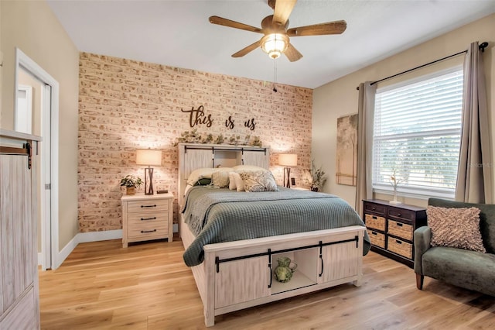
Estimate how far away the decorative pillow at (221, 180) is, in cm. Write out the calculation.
Edges: (220, 169), (220, 188)
Actual size ≈ 27.6 cm
Size in pixels = 188 − 169 = 19 px
Focal length ≈ 230 px
Depth = focal length × actual size / size in pixels = 230 × 27.6 / 19 = 334.1 cm
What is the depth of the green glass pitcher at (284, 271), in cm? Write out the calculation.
Edges: (285, 256), (285, 282)
Actual size ≈ 25.8 cm
Size in pixels = 282 − 256 = 26 px
Depth = focal length × actual size / size in pixels = 230 × 25.8 / 26 = 228.2 cm
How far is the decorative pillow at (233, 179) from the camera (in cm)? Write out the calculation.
Edges: (233, 171), (232, 190)
Actual size ≈ 26.0 cm
Size in pixels = √((233 − 232)² + (190 − 171)²) = 19 px
Depth = focal length × actual size / size in pixels = 230 × 26.0 / 19 = 314.7 cm
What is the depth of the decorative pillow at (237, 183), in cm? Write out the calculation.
Edges: (234, 172), (240, 191)
Actual size ≈ 28.2 cm
Size in pixels = √((240 − 234)² + (191 − 172)²) = 20 px
Depth = focal length × actual size / size in pixels = 230 × 28.2 / 20 = 324.3 cm
